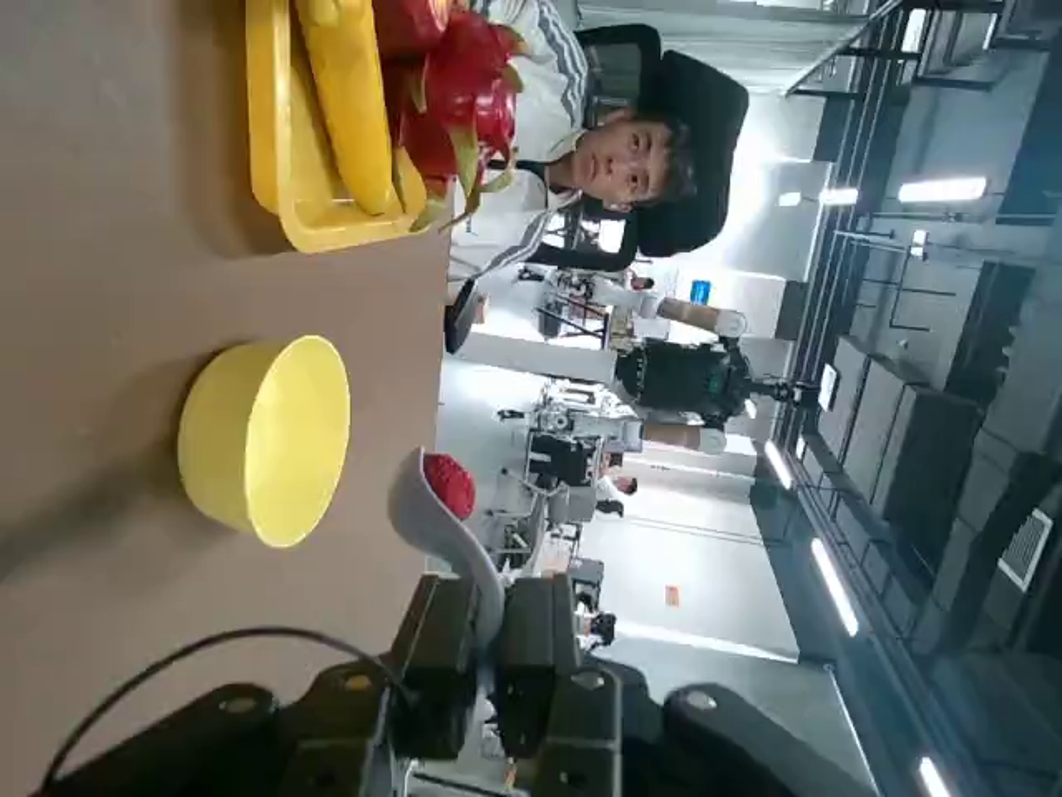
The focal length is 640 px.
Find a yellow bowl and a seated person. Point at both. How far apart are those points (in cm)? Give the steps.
Yellow bowl: pixel (264, 437), depth ≈ 38.6 cm
Seated person: pixel (618, 151), depth ≈ 117.4 cm
Offset in the image plane ≈ 57.7 cm
Depth offset = 117.4 − 38.6 = 78.8 cm
Straight-line distance = √(offset in the image plane² + depth offset²) = √(57.7² + 78.8²) = 97.7 cm
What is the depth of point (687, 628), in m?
6.051
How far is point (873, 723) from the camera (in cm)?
488.2
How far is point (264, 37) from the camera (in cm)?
31.2
